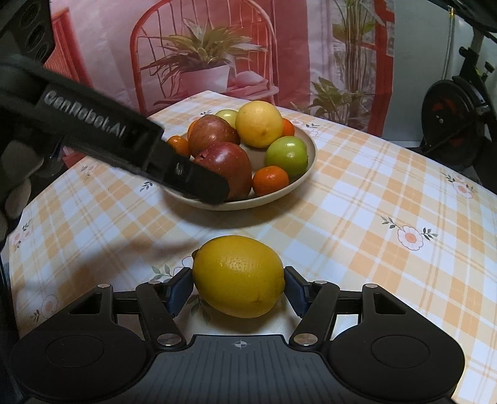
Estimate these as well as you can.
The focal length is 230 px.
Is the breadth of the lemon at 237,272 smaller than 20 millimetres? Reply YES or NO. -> NO.
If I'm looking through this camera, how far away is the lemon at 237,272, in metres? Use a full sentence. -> From the viewpoint of this photo, the lemon at 237,272 is 0.117 metres away.
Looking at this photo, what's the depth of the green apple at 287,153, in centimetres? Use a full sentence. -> The depth of the green apple at 287,153 is 22.9 centimetres.
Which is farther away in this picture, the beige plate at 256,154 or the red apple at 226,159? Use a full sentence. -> In this photo, of the beige plate at 256,154 and the red apple at 226,159, the more distant one is the beige plate.
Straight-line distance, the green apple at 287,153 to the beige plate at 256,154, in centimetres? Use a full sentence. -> Measured in 3D, the distance from the green apple at 287,153 to the beige plate at 256,154 is 7.1 centimetres.
